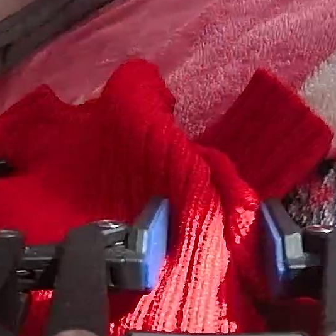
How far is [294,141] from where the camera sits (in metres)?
0.182

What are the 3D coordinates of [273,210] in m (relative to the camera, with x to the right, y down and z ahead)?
(0.027, 0.011, 0.121)

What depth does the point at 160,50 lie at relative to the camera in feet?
1.024

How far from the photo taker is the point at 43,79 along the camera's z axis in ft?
1.315

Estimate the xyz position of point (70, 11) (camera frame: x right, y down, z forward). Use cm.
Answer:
(-9.7, -14.9, 43.1)

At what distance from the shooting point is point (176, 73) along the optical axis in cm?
28.5

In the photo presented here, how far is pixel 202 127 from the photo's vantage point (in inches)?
9.64

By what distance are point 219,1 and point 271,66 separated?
0.307 ft

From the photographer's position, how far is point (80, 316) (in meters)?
0.069

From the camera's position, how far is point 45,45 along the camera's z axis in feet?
1.457

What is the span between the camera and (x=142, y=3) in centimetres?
37.5

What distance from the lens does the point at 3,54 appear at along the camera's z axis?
0.472m

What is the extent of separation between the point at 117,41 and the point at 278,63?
16.3cm

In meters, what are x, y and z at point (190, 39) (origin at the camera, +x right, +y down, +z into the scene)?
(0.014, -0.083, 0.298)

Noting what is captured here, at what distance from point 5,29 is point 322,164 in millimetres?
376
